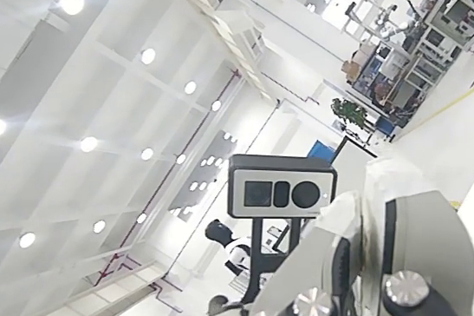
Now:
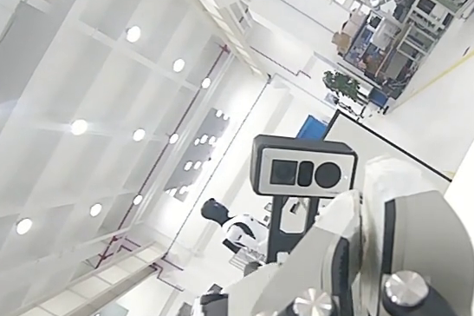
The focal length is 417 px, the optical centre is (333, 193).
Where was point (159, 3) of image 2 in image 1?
[174, 27]
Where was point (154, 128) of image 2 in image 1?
[162, 148]
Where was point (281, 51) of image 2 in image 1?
[291, 77]
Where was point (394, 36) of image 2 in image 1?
[403, 67]
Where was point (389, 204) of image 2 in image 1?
moved
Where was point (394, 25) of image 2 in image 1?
[403, 56]
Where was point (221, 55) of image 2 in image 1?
[232, 79]
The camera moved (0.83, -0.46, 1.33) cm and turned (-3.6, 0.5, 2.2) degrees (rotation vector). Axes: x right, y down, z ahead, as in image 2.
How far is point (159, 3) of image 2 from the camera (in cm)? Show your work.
Match in image 1: (174, 27)
Lens distortion: too large to triangulate
Depth ~ 562.8 cm
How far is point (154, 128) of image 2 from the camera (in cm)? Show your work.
Match in image 1: (162, 148)
Lens distortion: small
Corrected for the turn = (162, 148) rotated by (3.6, -0.5, -2.2) degrees = (154, 128)
Shift in x = 154 - 154 = 0 px, too small to triangulate
Depth ~ 669.3 cm
